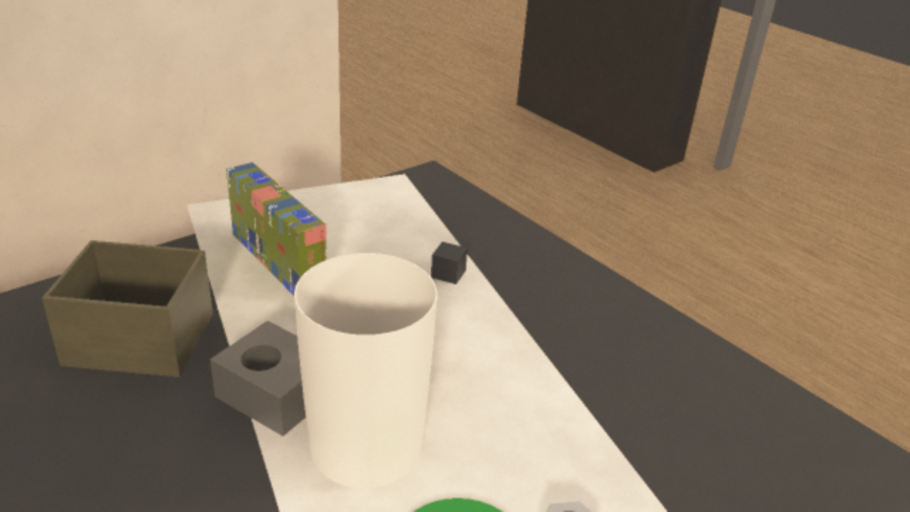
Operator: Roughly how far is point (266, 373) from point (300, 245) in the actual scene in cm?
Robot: 15cm
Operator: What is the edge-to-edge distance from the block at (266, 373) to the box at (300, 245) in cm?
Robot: 8cm
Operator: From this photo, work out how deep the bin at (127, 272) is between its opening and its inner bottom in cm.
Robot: 7cm
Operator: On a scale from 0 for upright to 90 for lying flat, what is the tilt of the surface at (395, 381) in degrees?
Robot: 2 degrees
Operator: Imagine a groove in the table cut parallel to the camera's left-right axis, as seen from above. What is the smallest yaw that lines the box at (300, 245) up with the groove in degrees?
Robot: 52 degrees
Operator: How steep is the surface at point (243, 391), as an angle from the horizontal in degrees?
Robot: 90 degrees
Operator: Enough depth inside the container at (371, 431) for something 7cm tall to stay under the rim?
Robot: yes
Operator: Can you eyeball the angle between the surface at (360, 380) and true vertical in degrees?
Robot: 1 degree
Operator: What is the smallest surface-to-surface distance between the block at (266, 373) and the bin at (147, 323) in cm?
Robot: 4cm
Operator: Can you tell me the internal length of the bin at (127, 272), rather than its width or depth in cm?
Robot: 10cm
